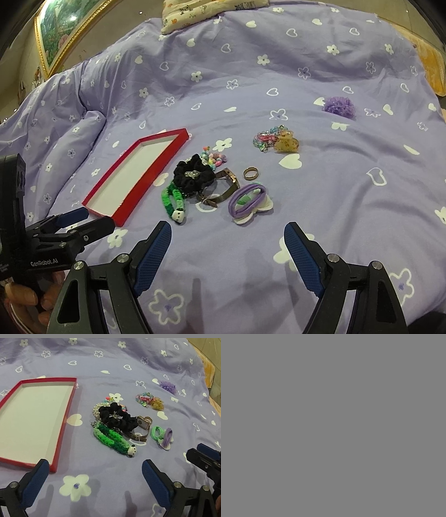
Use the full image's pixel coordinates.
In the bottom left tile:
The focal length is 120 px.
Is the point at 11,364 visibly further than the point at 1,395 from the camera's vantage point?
Yes

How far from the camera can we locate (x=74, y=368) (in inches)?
15.48

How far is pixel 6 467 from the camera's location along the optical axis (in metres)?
0.138

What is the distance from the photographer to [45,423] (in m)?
0.226

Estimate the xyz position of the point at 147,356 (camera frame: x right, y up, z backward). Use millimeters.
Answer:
(214, 379, -518)

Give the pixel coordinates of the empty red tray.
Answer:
(61,424)

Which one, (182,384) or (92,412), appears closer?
(92,412)

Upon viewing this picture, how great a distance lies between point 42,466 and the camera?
0.088 m

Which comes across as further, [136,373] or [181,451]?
[136,373]

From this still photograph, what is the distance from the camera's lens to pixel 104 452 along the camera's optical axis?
20.3 centimetres

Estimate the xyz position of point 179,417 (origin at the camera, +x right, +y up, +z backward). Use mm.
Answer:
(232, 33, -336)

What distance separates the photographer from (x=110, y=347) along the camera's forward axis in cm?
48.5

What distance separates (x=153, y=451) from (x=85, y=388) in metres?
0.262

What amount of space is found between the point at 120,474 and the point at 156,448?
107 millimetres

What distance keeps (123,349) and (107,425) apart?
1.602ft

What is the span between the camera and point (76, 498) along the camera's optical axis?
0.127 meters

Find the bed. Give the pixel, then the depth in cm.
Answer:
(119, 351), 50.3 cm

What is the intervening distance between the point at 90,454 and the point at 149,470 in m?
0.123

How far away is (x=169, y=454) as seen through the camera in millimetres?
221
